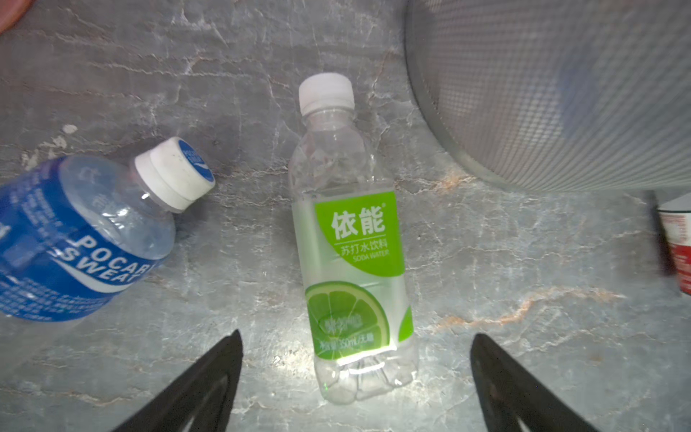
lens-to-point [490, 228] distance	0.191 m.
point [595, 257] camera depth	0.205 m.
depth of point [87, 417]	0.151 m.
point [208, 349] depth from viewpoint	0.161 m.
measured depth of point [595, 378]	0.203 m.
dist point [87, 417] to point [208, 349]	0.078 m.
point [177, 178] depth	0.120 m.
